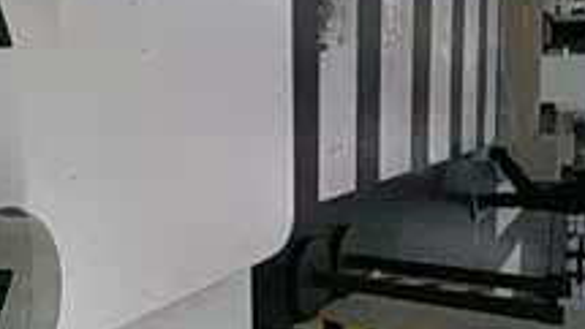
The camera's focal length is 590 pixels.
Operator: Would you say pixel (x=580, y=33) or pixel (x=276, y=110) is farther from the camera?
Robot: pixel (x=580, y=33)
Operator: Would you say pixel (x=518, y=96) or pixel (x=229, y=254) is farther from the camera?
Robot: pixel (x=518, y=96)
Operator: Would you say pixel (x=167, y=227) or pixel (x=482, y=131) is farther from the camera?
Robot: pixel (x=482, y=131)
Operator: What distance is pixel (x=333, y=80) from the camera at, in centimeters?
Robot: 256
Operator: Find the distance between pixel (x=229, y=254) and pixel (x=276, y=110). I need it in centimeters.
Robot: 14
